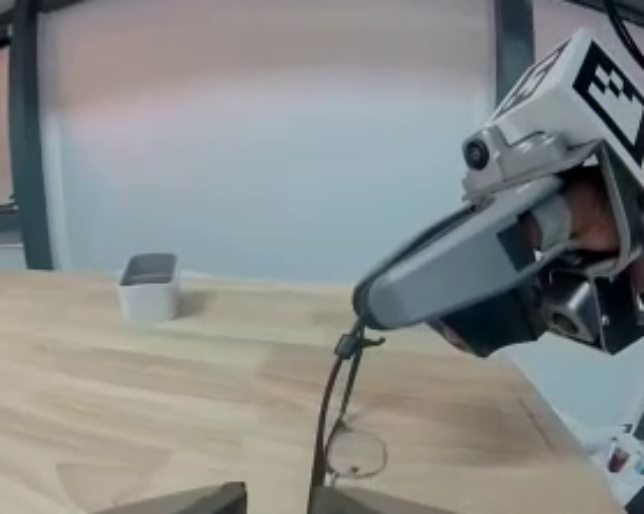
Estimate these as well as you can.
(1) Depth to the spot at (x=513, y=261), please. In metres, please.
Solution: ~0.14 metres
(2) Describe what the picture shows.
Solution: A hand-held gripper device with black-and-white square markers holds a dark cord with a thin loop above a light wooden table, with a small open container standing further back.
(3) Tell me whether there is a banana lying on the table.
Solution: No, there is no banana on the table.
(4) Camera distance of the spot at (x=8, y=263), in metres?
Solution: ~1.30 metres
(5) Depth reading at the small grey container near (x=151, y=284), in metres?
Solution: ~0.54 metres
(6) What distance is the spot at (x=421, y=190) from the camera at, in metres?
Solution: ~1.13 metres
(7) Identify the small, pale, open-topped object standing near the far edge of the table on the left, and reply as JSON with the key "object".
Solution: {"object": "container"}
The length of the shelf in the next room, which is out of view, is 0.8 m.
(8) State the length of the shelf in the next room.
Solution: 0.8 m
